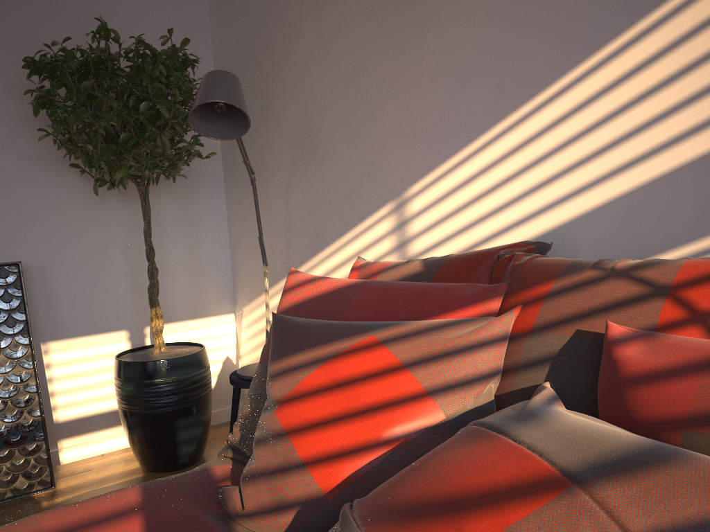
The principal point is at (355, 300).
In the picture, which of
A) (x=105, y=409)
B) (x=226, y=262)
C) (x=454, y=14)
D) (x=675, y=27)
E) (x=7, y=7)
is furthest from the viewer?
(x=226, y=262)

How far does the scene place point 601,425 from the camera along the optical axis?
0.86m

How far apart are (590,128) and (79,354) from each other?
2.55 meters

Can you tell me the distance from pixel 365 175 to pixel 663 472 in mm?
1831

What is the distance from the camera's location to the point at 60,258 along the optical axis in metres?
2.96

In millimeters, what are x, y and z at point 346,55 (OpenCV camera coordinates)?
(-33, -941, 2365)

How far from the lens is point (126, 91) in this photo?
2561 millimetres

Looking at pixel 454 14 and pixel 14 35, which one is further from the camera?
pixel 14 35

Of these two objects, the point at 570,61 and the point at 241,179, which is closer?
the point at 570,61

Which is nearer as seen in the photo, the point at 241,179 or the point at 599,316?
the point at 599,316

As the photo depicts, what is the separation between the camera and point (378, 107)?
2.25m

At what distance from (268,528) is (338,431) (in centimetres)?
23

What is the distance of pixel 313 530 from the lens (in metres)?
1.15

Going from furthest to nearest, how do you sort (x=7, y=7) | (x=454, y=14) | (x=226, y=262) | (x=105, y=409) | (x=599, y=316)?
(x=226, y=262) > (x=105, y=409) > (x=7, y=7) > (x=454, y=14) > (x=599, y=316)

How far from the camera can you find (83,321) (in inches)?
120

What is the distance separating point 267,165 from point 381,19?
101 cm

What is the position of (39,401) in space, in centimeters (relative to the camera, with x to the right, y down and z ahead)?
(-140, 45, 273)

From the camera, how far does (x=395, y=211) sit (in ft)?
7.37

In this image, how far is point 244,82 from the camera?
307 centimetres

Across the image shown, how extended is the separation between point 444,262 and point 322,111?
3.68 ft

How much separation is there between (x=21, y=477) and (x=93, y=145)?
1466mm

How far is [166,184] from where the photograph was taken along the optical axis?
323cm

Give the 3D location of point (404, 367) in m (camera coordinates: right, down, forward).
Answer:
(0.10, 0.14, 1.27)
